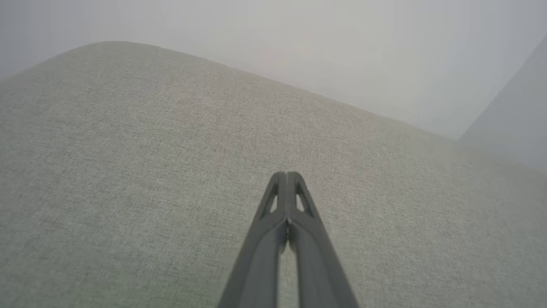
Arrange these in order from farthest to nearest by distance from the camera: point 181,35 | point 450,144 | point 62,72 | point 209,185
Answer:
point 181,35 → point 450,144 → point 62,72 → point 209,185

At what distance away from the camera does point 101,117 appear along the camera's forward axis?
0.25m

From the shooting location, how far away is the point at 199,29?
0.60 meters

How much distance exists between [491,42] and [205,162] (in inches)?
27.89

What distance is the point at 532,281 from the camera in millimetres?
218

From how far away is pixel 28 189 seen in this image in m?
0.18

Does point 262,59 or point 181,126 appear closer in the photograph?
point 181,126

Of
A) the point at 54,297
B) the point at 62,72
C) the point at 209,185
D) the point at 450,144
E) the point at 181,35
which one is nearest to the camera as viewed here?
the point at 54,297

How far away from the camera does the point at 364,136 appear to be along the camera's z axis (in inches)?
13.36

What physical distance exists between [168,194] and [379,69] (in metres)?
0.59

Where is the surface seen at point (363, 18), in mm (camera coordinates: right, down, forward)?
(203, -306, 544)

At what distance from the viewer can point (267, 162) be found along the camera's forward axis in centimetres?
24.9

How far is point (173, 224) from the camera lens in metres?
0.18

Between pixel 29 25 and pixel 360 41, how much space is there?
0.84 meters

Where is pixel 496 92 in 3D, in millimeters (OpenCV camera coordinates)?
(596, -164, 606)

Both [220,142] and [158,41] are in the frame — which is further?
[158,41]

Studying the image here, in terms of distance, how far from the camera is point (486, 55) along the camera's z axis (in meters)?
0.56

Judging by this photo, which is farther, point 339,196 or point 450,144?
point 450,144

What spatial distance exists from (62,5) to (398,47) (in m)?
0.81

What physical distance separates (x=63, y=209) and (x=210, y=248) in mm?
102

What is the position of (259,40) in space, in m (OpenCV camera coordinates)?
(-0.033, -0.273, 0.602)

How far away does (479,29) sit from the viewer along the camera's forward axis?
1.721 ft

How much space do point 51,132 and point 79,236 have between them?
0.378ft
